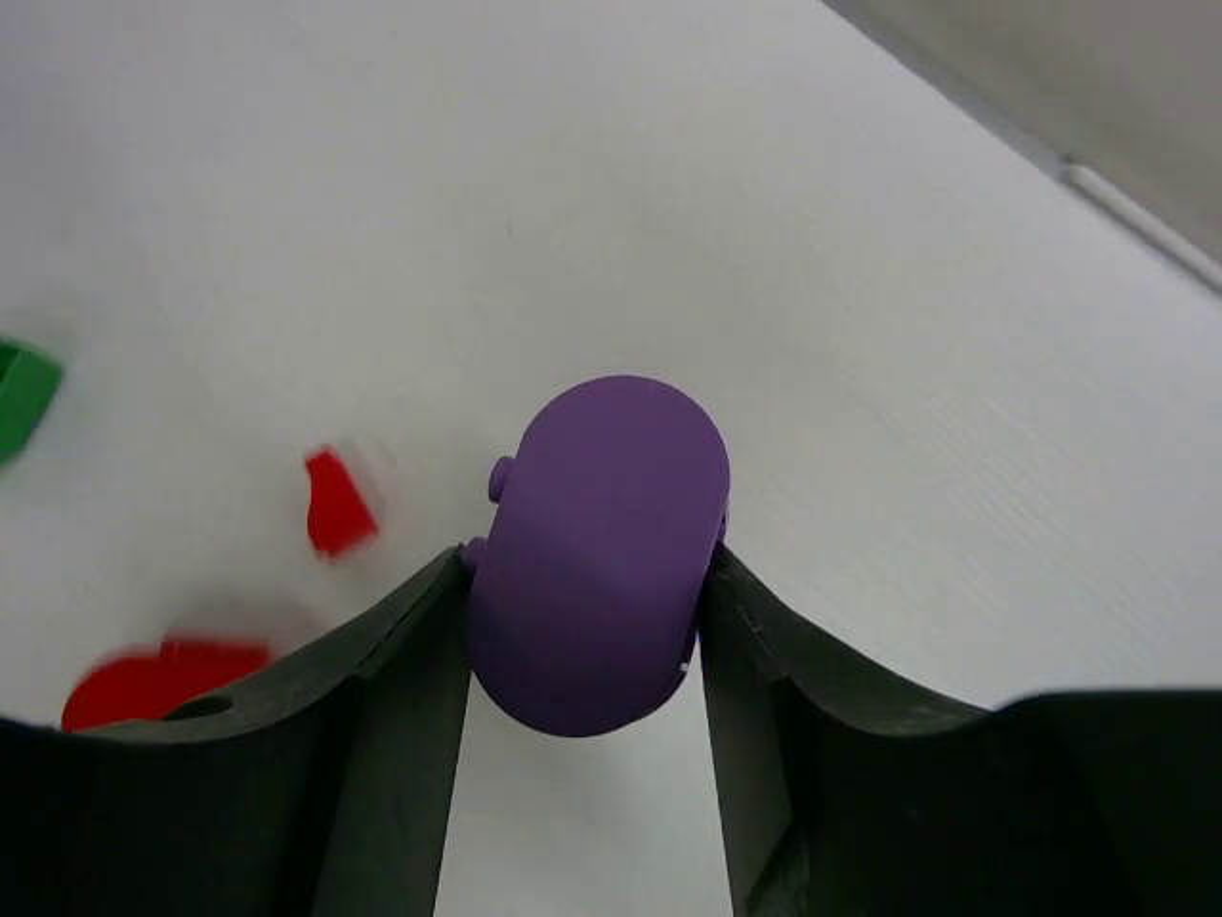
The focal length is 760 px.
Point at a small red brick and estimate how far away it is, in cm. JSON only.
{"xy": [338, 503], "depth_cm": 24.1}
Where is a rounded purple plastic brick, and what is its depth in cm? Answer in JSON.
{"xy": [600, 543], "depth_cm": 12.7}
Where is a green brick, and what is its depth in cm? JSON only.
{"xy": [23, 392], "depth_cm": 24.7}
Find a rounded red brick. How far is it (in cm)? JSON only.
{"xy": [163, 684], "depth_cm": 20.9}
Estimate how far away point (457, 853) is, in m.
0.23
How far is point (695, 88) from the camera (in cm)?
30.7
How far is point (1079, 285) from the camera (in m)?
0.30
